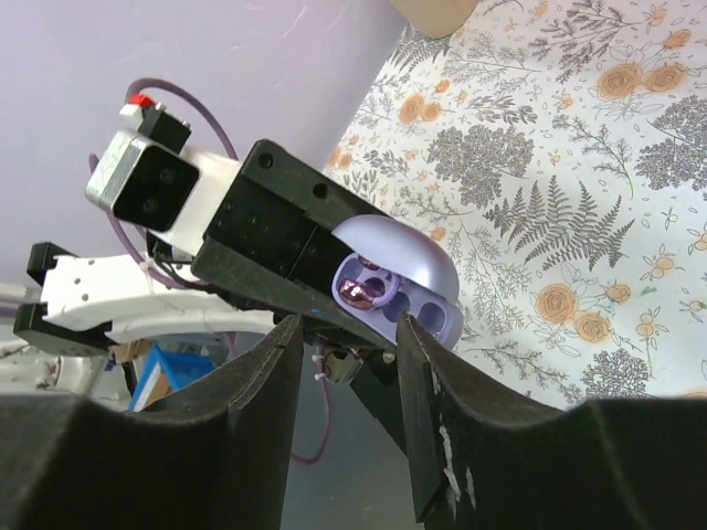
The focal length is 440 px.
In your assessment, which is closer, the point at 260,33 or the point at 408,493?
the point at 408,493

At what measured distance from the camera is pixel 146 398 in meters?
0.792

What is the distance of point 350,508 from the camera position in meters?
0.556

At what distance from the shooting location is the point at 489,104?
0.548m

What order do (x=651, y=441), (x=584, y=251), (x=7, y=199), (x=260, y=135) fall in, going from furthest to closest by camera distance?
(x=260, y=135) → (x=7, y=199) → (x=584, y=251) → (x=651, y=441)

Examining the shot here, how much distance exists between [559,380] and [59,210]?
2.306 feet

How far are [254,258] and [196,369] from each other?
26.17 inches

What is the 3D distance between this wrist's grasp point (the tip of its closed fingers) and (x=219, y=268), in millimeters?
102

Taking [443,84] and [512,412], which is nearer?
[512,412]

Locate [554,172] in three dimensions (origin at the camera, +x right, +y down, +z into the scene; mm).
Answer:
(217, -106, 469)

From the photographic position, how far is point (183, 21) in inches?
23.28

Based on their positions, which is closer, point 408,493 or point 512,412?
point 512,412

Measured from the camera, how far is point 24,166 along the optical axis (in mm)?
590

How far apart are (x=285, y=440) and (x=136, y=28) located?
2.110ft

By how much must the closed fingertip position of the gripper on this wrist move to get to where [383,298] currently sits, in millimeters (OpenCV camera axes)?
(14, -7, 36)

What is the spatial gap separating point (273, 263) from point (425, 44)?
1.826ft

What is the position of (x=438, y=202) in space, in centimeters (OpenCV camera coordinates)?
(11.1, -8.9, 57.1)

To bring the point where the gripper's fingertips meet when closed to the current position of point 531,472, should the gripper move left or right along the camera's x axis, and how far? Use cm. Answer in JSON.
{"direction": "right", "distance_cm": 2.0}

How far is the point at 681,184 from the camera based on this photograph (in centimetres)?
38.3

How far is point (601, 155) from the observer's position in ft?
1.436

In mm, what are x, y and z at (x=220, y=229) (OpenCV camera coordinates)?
(-72, -22, 234)

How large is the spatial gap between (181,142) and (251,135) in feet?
1.729

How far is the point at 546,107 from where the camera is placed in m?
0.493

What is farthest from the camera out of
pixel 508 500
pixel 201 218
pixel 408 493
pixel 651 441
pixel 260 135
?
pixel 260 135

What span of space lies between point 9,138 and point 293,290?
0.579m

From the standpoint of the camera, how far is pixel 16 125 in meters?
0.562

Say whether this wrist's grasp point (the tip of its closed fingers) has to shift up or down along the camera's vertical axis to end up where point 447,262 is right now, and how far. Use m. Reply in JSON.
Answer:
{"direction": "up", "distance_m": 0.022}
